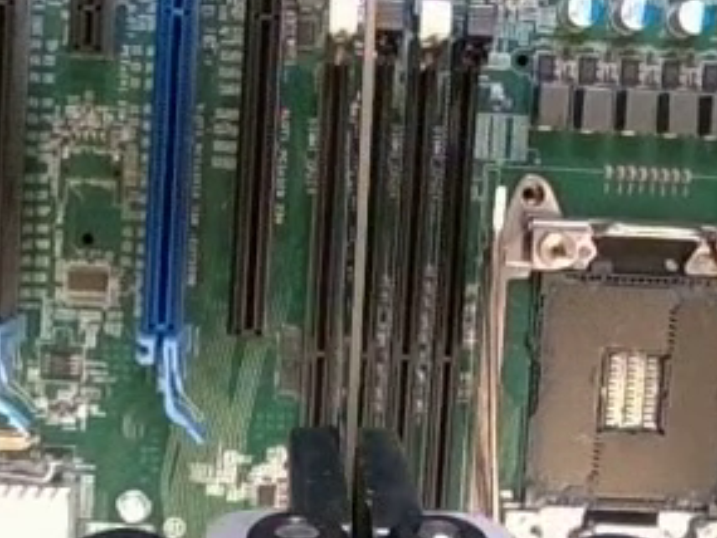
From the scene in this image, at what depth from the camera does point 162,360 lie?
232mm

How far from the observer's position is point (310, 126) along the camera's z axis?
0.236 metres

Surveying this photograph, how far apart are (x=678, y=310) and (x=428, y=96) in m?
0.081

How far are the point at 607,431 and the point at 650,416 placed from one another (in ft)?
0.037

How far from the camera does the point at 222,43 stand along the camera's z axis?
23.1 cm

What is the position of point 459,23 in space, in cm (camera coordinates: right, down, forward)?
(2.4, -5.9, 23.5)

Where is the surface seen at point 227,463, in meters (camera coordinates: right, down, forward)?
(-0.032, 0.047, 0.246)

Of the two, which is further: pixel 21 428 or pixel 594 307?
pixel 594 307

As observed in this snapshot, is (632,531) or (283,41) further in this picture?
(632,531)

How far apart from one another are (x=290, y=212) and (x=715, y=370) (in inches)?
4.40

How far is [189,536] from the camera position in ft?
0.810

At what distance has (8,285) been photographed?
0.754 ft

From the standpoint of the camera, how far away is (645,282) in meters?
0.249

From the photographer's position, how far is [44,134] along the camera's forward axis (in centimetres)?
23.0

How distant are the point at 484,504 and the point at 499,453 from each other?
1.3cm

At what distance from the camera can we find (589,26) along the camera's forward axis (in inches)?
9.23

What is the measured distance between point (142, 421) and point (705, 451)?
0.139 m

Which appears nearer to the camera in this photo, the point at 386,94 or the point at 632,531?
the point at 386,94

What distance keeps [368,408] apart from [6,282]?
0.092 metres

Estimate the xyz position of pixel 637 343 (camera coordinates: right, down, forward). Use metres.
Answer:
(0.068, 0.018, 0.251)

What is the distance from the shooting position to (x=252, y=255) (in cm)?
23.2
